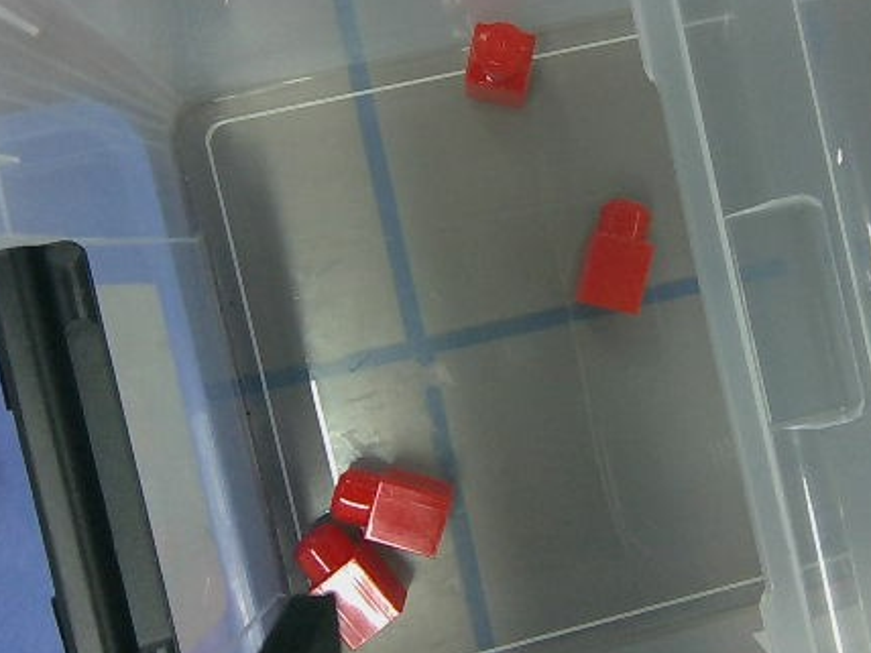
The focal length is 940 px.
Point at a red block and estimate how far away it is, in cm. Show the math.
Position in the image: (401, 507)
Edge pixels: (335, 490), (446, 522)
Span in the image = √((446 − 335)² + (522 − 490)²) = 116 px
Actual span ≈ 5.7 cm
Distance from the camera = focal length × actual span / span in the image = 940 × 5.7 / 116 = 46.2 cm
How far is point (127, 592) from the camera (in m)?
0.32
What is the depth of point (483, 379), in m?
0.50
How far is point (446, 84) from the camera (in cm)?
49.6
